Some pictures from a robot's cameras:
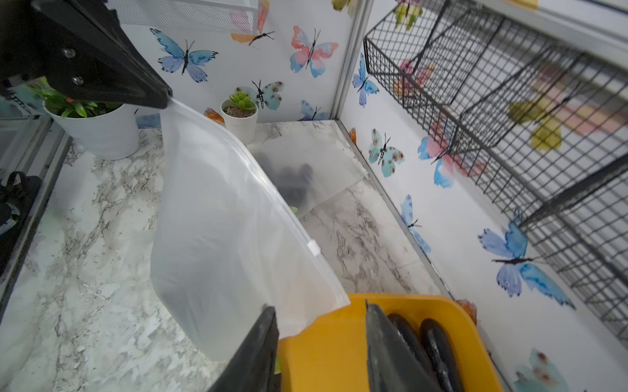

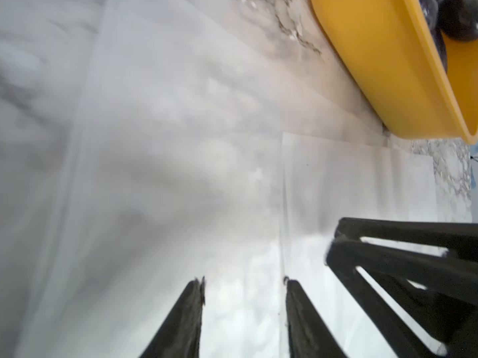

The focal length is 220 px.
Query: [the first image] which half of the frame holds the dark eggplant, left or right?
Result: right
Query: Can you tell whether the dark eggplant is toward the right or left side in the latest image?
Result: right
